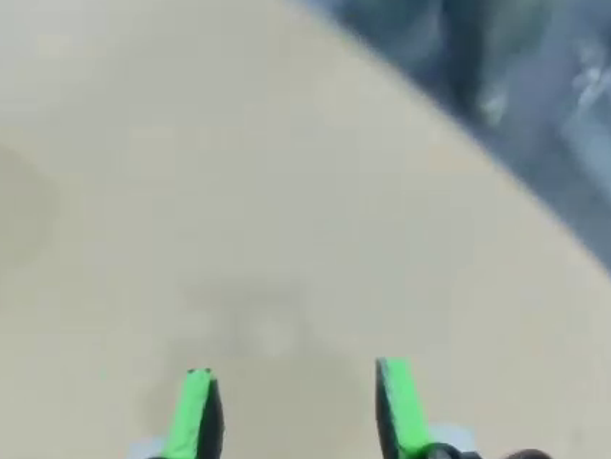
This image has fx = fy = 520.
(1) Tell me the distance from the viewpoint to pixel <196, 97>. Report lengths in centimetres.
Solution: 38 cm
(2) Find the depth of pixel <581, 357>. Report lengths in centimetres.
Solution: 40 cm
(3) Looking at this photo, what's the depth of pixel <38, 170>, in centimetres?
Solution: 34 cm
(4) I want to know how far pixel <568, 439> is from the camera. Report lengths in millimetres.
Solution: 387 mm
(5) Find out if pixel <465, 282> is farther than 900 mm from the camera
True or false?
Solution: false
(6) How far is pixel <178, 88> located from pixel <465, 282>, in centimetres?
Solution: 26 cm
